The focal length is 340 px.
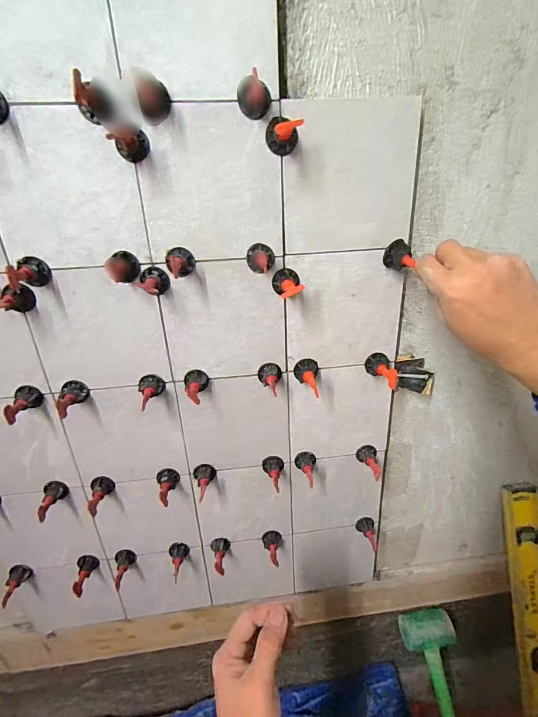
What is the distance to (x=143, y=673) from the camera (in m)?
0.700

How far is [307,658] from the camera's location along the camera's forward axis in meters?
0.783

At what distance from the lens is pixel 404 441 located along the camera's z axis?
0.548 metres

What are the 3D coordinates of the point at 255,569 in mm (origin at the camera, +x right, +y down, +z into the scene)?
(-24, 370, 592)

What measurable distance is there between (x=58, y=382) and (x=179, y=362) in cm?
14.9

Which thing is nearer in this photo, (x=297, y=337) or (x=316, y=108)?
(x=316, y=108)

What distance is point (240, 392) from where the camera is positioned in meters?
0.454

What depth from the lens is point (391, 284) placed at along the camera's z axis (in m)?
0.422

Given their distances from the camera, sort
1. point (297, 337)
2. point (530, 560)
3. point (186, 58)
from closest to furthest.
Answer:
point (186, 58) < point (297, 337) < point (530, 560)

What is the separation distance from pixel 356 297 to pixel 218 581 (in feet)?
1.746

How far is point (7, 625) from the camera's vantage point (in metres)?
0.593

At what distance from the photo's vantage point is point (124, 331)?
405 millimetres

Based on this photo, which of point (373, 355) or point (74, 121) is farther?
point (373, 355)

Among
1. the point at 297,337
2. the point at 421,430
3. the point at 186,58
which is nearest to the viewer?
the point at 186,58

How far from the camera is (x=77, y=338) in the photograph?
40.0 centimetres

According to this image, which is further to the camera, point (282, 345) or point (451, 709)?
point (451, 709)

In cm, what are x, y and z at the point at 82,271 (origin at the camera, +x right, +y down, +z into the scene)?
(-20.6, -9.6, 37.4)

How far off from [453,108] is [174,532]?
0.680 metres

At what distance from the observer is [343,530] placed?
584mm

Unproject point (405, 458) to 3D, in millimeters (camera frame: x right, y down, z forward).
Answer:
(228, 166, 563)

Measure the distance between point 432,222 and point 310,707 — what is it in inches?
40.05

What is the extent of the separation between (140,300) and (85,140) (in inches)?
6.36

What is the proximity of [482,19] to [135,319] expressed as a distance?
1.601 ft
